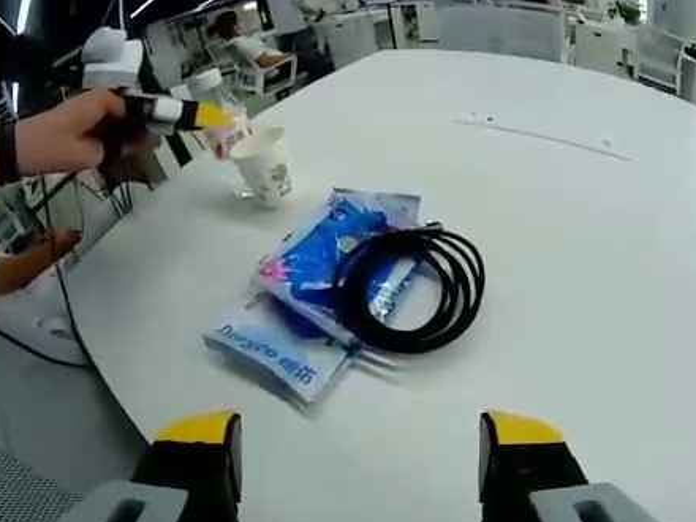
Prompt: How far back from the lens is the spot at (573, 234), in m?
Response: 0.272m

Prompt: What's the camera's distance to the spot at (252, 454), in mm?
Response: 196mm

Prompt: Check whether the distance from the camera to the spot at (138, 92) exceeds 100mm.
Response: yep

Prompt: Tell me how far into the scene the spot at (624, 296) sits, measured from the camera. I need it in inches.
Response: 8.4in

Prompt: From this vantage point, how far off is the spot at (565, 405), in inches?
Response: 6.8in

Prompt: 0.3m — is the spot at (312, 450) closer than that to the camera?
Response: yep

